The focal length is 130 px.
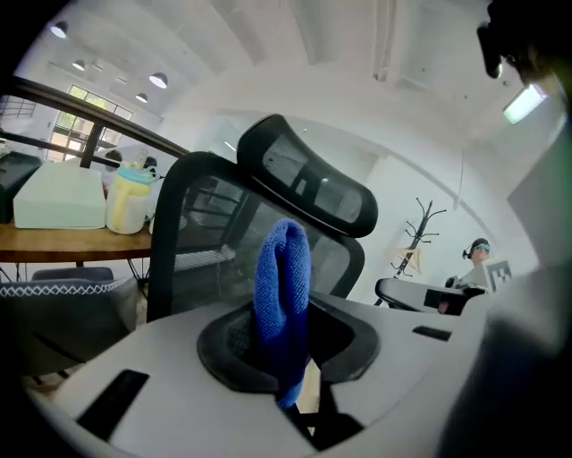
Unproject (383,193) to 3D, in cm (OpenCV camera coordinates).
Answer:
(104.5, -34.6, 120.8)

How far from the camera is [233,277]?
0.254m

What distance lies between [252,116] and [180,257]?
2688 mm

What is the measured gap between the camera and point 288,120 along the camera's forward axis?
1.671 meters

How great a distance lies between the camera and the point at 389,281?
5.30 inches

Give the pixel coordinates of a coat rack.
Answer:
(420, 232)

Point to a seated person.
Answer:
(477, 256)

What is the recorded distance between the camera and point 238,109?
1.886m

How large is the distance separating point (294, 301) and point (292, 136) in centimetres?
28.4

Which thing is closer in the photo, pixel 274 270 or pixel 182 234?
pixel 274 270

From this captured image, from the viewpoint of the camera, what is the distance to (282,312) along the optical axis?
0.254ft

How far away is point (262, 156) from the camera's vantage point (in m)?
0.213

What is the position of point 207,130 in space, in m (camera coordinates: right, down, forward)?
(-1.650, -2.093, 2.326)

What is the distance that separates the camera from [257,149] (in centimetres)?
20.2

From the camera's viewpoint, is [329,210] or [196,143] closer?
[329,210]

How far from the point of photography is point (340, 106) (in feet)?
4.366

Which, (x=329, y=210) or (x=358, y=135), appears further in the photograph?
(x=358, y=135)

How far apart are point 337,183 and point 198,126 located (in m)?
3.541

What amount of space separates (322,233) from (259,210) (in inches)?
6.35
